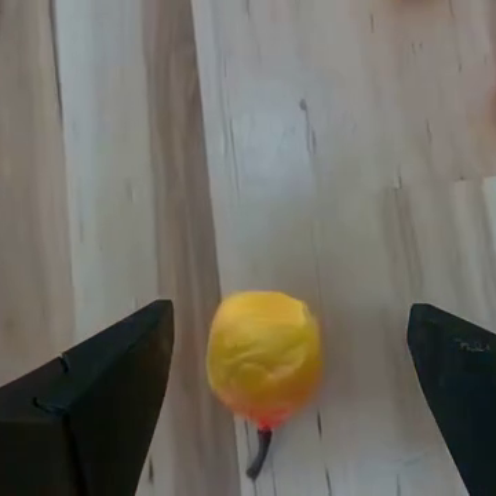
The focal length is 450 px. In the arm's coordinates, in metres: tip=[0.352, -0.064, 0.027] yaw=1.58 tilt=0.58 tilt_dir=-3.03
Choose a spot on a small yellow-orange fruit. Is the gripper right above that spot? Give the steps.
Small yellow-orange fruit: at (265, 354)
Where the gripper would land: (292, 329)
Offset right in the image ≈ -0.006 m
Offset up in the image ≈ -0.006 m
Image right, in the arm's axes = (cos(yaw), sin(yaw)) = (cos(1.58), sin(1.58)) = (-0.009, 1.000)
Image up, in the arm's axes = (-sin(yaw), cos(yaw)) = (-1.000, -0.009)
Move = offset right × image right + offset up × image up = -0.006 × (-0.009, 1.000) + (-0.006) × (-1.000, -0.009) = (0.006, -0.006) m
New position = tip + move = (0.352, -0.064) + (0.006, -0.006) = (0.358, -0.070) m
Distance to move = √(0.006² + (-0.006)²) = 0.008 m
Lined up (within 0.02 m)? 0.008 < 0.02, so yes
